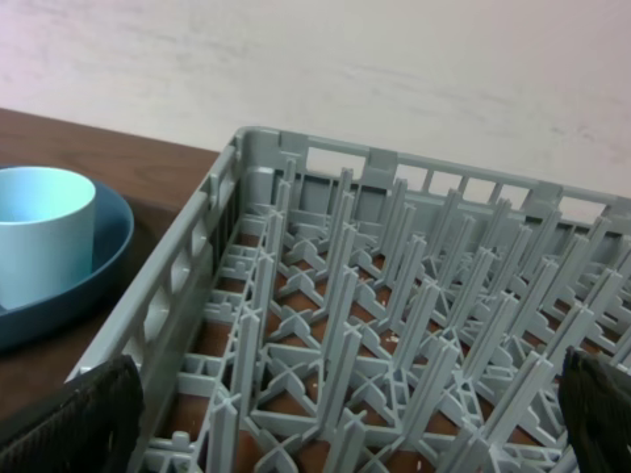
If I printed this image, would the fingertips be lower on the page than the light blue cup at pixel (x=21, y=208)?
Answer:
yes
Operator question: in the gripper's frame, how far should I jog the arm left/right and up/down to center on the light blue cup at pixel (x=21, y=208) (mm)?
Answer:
left: 220, down: 33
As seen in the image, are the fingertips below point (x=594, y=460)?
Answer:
no
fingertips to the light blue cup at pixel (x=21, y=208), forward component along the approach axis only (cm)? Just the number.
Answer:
19.8
